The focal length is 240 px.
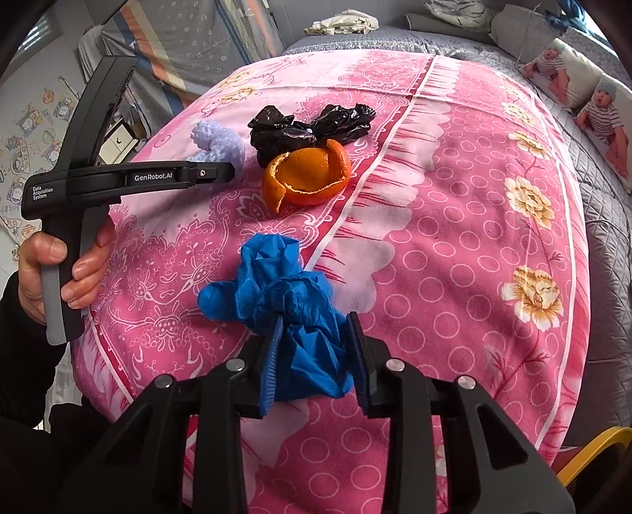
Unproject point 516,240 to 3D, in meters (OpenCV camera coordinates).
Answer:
(0.131, -0.011, 0.118)

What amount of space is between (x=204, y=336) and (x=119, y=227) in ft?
0.77

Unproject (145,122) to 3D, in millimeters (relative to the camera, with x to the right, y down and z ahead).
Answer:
(-1901, -1499, 1903)

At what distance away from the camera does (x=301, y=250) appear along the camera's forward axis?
158 millimetres

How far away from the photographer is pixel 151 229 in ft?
0.71

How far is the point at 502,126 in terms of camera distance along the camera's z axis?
17.0 cm

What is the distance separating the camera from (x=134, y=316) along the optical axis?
0.529ft

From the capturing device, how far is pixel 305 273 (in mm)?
119

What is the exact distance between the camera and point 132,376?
0.13 m

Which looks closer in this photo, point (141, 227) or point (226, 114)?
point (141, 227)

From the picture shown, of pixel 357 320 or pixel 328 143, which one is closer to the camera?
pixel 357 320

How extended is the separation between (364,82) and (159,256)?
342 millimetres

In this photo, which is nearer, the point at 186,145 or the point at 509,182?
the point at 509,182

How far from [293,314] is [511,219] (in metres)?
0.15

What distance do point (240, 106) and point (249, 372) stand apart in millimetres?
386

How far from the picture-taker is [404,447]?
4.2cm

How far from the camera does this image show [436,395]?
0.213ft

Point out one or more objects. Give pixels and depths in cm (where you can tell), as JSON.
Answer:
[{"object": "foam net", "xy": [215, 142]}, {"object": "crumpled blue glove", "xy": [292, 308], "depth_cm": 10.7}, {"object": "black bag", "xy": [304, 131]}]
